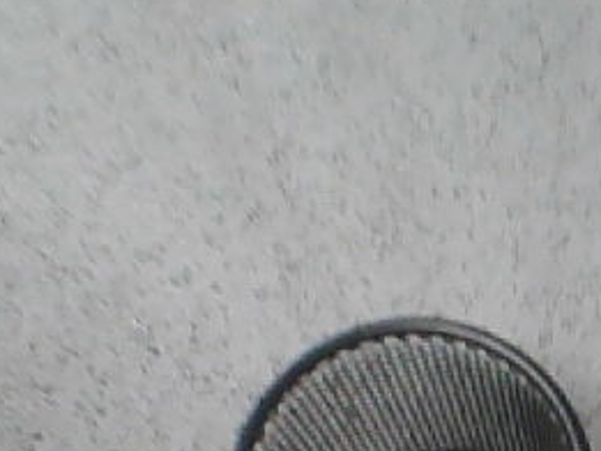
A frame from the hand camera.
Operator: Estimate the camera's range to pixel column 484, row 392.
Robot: Depth: 28.8 cm.
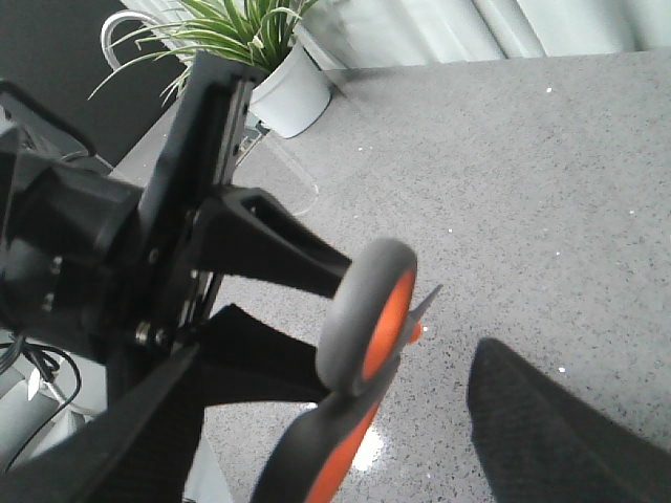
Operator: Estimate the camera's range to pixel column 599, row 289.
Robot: Depth: 40.8 cm.
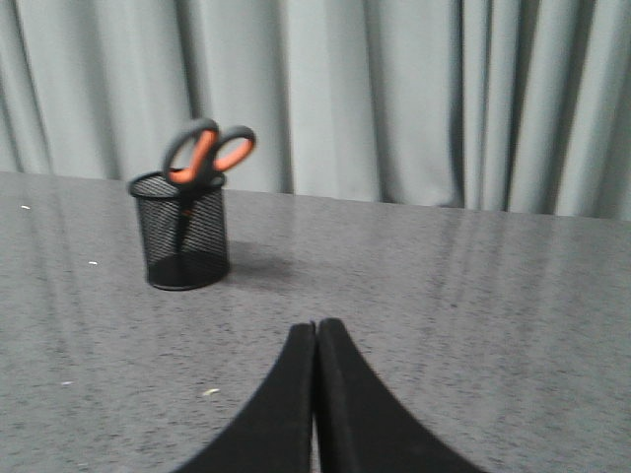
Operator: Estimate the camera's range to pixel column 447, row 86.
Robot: Depth: 61.8 cm.
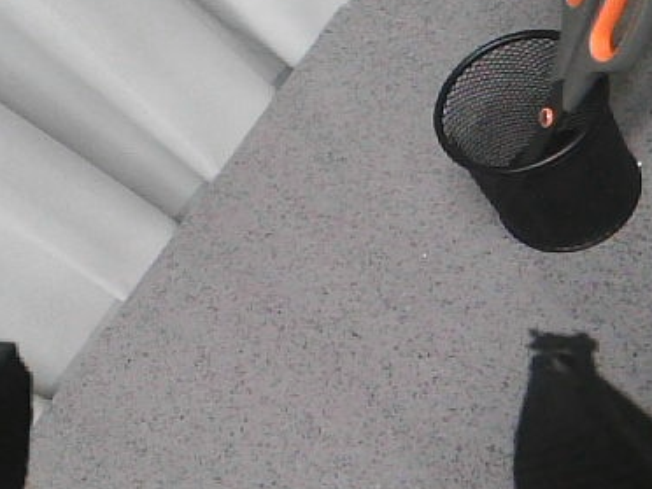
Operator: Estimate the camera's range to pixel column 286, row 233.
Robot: Depth: 60.2 cm.
